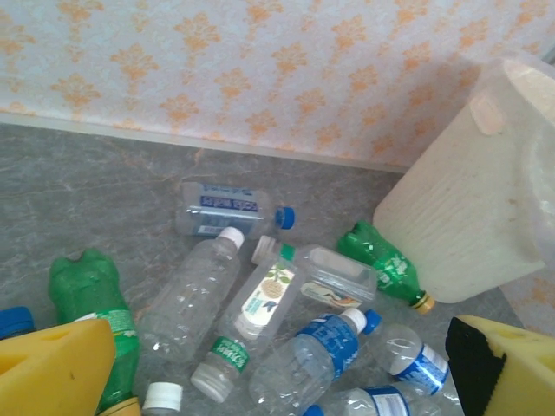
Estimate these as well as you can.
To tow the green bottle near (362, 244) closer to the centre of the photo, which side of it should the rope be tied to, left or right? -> Left.
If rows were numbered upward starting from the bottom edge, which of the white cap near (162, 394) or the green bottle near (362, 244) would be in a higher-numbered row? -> The green bottle.
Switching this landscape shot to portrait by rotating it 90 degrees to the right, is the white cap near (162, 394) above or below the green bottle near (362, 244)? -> Above.
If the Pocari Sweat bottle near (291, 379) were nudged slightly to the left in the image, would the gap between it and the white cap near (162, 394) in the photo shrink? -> Yes.
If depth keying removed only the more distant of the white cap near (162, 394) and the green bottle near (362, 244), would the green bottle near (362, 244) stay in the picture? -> No.
